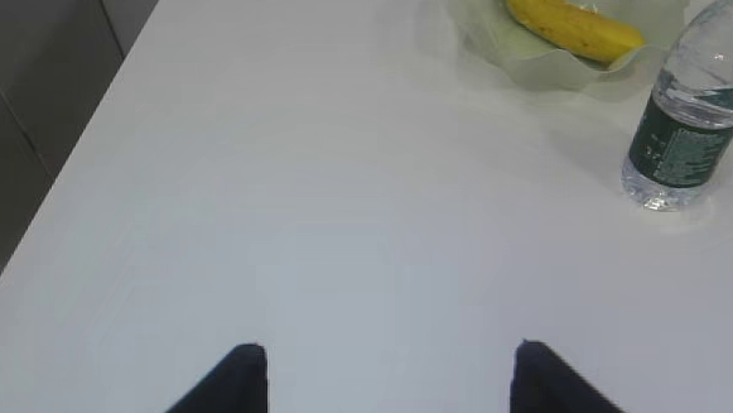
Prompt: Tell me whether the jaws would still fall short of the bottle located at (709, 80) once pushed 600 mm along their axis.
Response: No.

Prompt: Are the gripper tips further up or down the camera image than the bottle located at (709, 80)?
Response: Down.

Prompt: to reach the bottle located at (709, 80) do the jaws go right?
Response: Yes.

